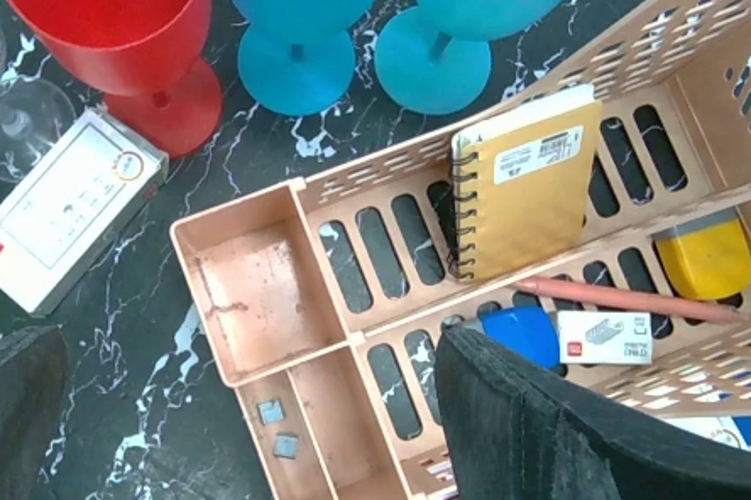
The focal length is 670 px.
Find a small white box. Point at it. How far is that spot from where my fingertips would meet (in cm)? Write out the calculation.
Where the fingertips would meet: pixel (244, 339), depth ≈ 14.9 cm
Small white box: pixel (100, 173), depth ≈ 37.6 cm
Ahead = object depth - fingertip depth = 37.6 - 14.9 = 22.7 cm
Right of the fingertips ≈ -9.4 cm
Down from the fingertips ≈ -6.9 cm
Straight-line distance = sqrt(ahead^2 + right^2 + down^2) = sqrt(22.7^2 + (-9.4)^2 + (-6.9)^2) = 25.5 cm
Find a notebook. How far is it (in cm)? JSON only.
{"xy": [521, 164], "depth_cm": 34.4}
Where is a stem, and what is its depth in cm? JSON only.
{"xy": [435, 51], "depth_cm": 40.9}
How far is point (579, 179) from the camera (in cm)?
36.5
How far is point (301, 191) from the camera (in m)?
0.329
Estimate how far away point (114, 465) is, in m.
0.392
